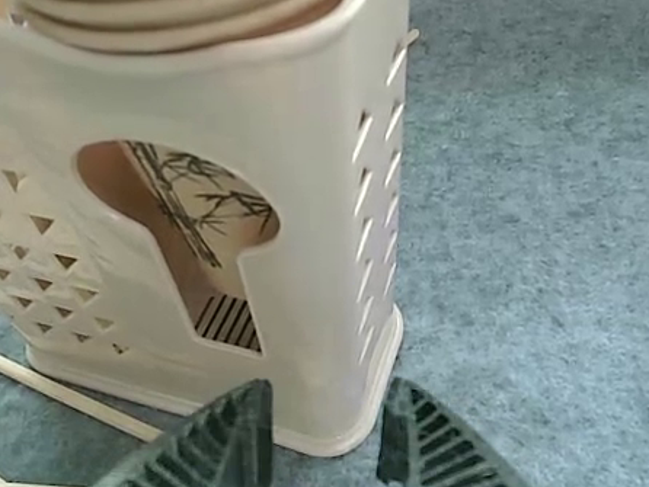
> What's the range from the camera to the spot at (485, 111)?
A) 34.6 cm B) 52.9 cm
A
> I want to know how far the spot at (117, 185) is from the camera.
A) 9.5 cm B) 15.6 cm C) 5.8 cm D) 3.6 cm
B
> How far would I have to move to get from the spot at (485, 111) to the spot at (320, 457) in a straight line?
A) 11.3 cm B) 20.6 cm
B
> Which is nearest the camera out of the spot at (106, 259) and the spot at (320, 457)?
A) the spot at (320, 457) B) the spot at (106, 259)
B
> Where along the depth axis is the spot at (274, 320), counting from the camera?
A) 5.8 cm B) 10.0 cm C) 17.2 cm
C
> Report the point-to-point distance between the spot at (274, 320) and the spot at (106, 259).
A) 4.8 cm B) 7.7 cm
A
